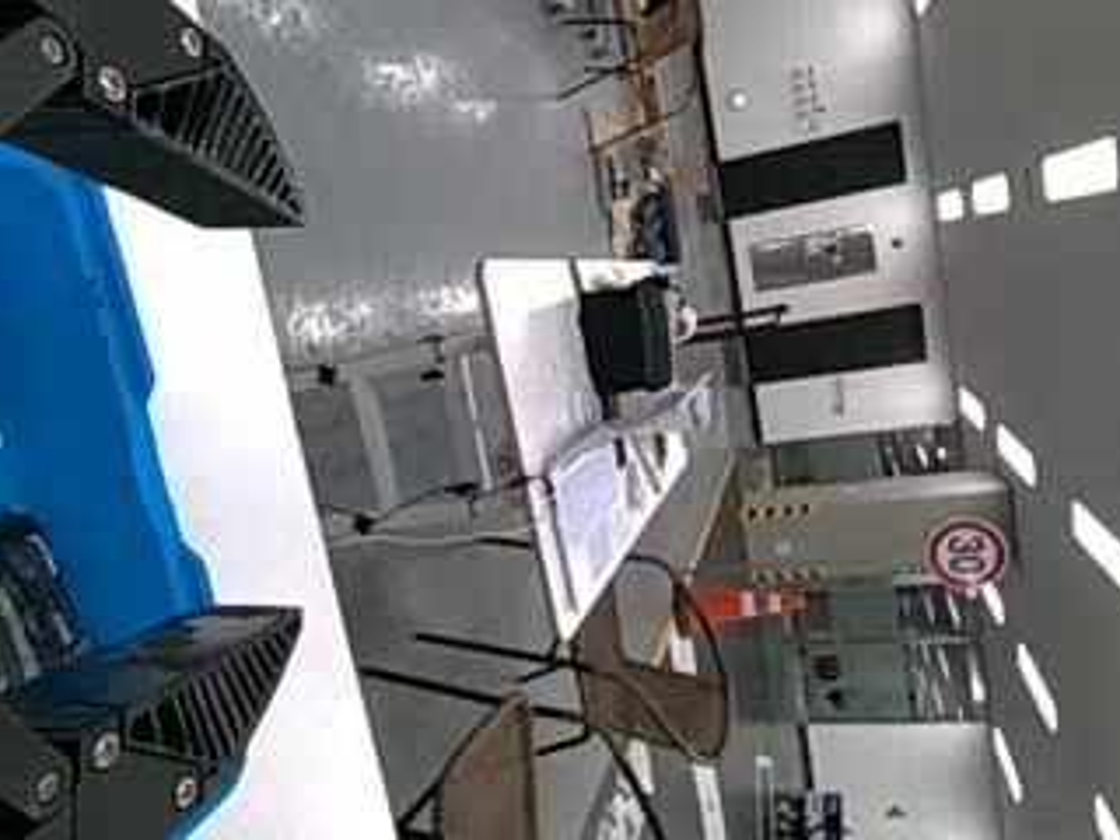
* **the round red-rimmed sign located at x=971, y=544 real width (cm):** 43.9
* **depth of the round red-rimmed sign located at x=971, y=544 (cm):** 451.9
